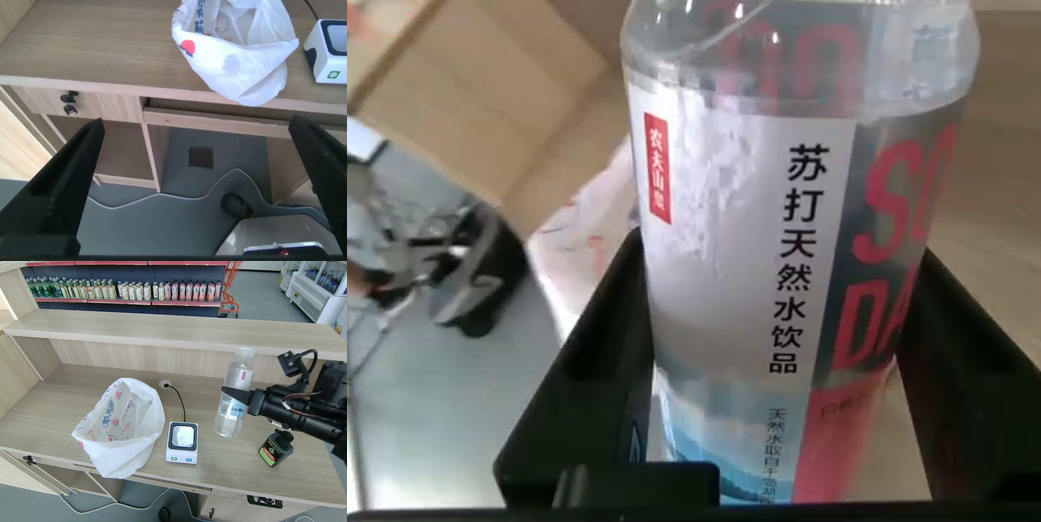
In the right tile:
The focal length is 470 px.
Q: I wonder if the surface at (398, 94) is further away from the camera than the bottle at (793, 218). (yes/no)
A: yes
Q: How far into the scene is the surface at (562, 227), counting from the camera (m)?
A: 0.525 m or so.
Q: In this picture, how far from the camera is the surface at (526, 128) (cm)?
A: 85.5 cm from the camera.
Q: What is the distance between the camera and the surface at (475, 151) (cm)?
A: It's about 83.1 cm away.
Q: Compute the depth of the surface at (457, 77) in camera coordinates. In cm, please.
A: Somewhere near 77.8 cm.
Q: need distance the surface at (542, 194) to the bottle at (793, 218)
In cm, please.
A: The distance is about 81.4 cm.
